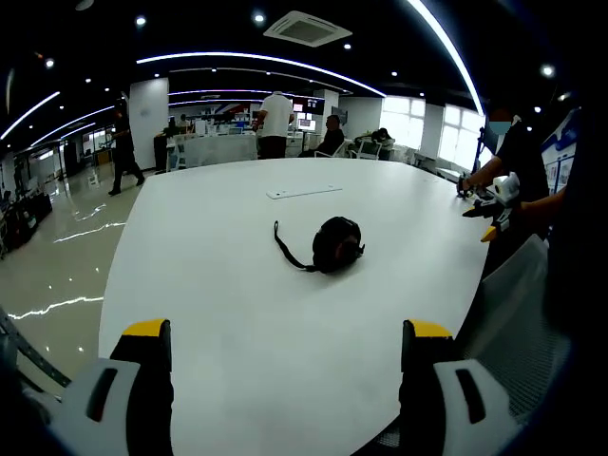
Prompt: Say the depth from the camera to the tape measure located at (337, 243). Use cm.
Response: I'd say 30.5 cm.

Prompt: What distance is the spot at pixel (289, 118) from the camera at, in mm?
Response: Approximately 2786 mm.

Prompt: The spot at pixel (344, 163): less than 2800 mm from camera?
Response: yes

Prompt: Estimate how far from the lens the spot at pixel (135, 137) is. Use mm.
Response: Somewhere near 3554 mm.

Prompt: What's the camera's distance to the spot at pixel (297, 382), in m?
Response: Its depth is about 0.173 m.

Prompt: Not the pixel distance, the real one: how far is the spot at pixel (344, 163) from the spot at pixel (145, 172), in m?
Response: It's about 5.313 m.

